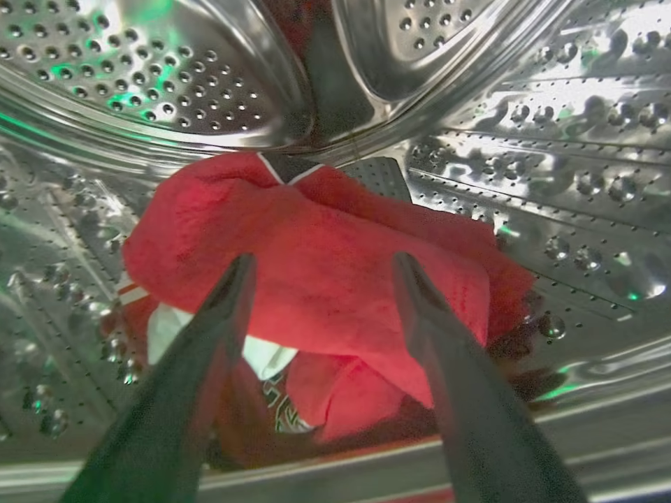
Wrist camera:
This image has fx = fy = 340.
For my depth test, please say which of the point at <526, 19> and the point at <418, 89> is the farther object. Reply in plain English.
Answer: Given the point at <526, 19> and the point at <418, 89>, the farther one from the lens is the point at <418, 89>.
distance camera the point at <324, 53>
Reply in plain English.
Answer: The range from the camera to the point at <324, 53> is 29.6 cm.
How far does the camera sit from the point at <414, 452>? Reply in plain English.
Answer: As far as I can tell, the point at <414, 452> is 12.9 cm from the camera.
Which is nearer to us in this shot, the point at <344, 475> or the point at <397, 154>? Reply in plain English.
Answer: Comparing how far the point at <344, 475> and the point at <397, 154> are from the camera, the nearer is the point at <344, 475>.
How much distance separates the camera from the point at <429, 473>? Reply in plain English.
Answer: The point at <429, 473> sits 12.0 cm from the camera.
